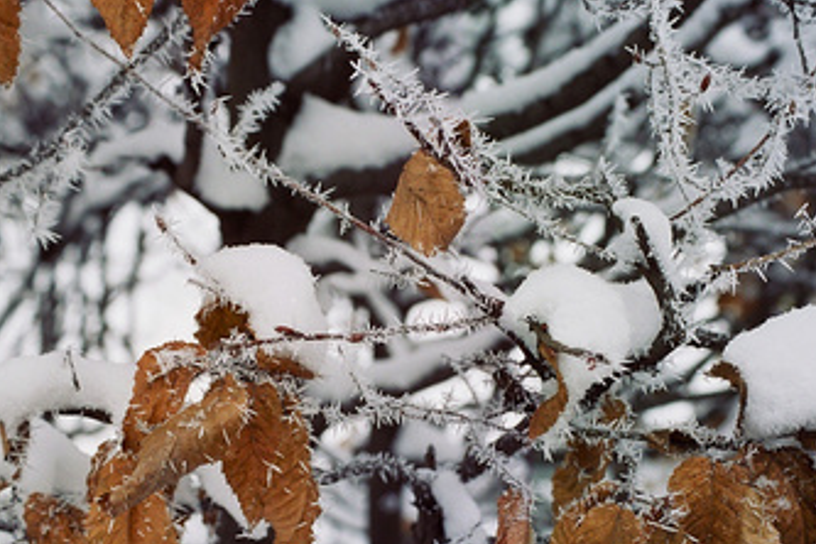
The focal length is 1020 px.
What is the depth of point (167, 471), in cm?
31.2
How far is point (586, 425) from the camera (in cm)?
39.5
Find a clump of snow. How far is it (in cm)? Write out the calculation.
Pixel: (586, 319)
Endpoints: (510, 300), (655, 336)
Apparent size = sqrt((655 - 510)**2 + (336 - 300)**2) = 149 px
Actual size ~ 5.3 cm
Distance = focal length * actual size / apparent size = 1020 * 5.3 / 149 = 36.3 cm
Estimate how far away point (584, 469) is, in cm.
41.1
